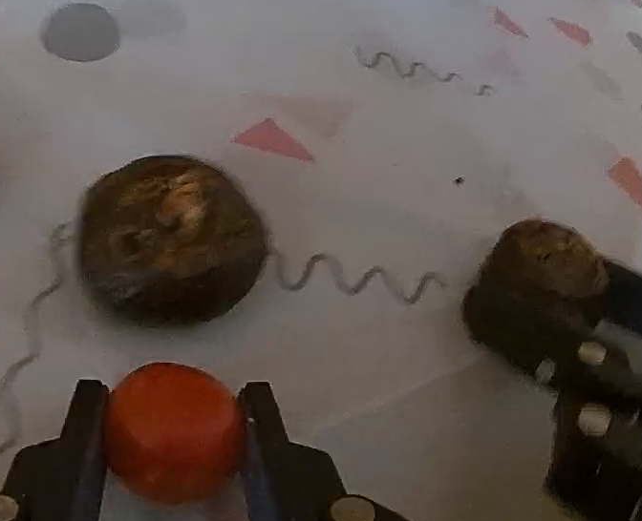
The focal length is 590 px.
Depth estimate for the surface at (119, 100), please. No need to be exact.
about 18 centimeters
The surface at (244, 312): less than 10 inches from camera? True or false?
true
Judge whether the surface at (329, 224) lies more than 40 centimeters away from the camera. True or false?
false
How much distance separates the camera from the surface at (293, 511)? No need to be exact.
about 8 centimeters
